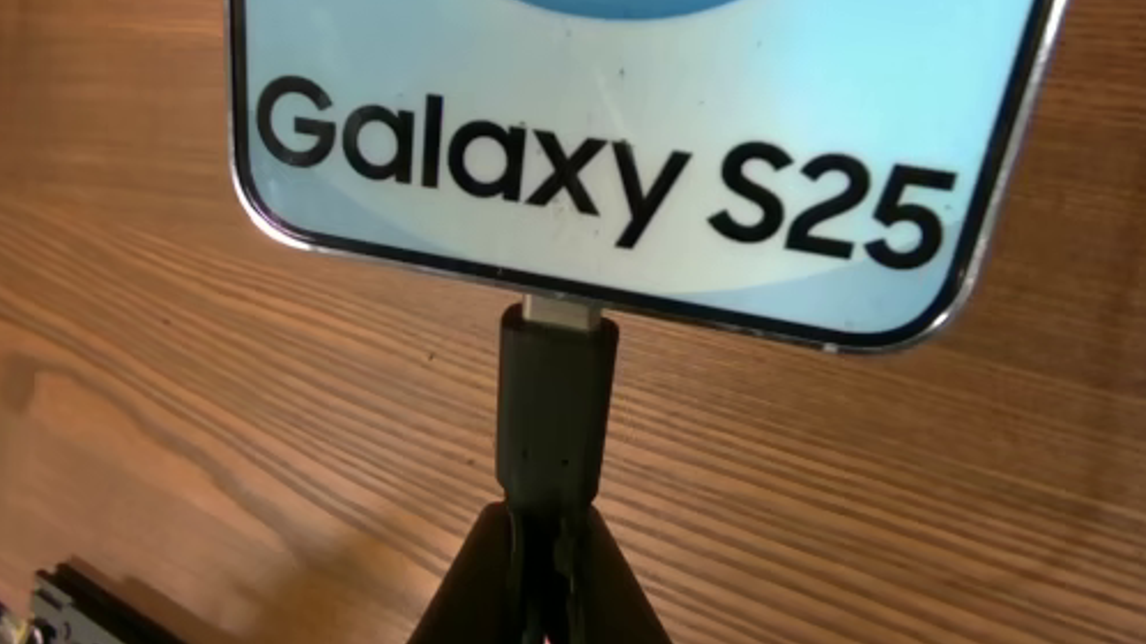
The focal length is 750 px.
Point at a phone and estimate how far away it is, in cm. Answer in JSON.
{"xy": [638, 79], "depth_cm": 6.3}
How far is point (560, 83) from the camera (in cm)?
6.4
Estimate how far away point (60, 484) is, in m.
0.50
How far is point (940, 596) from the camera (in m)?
0.26
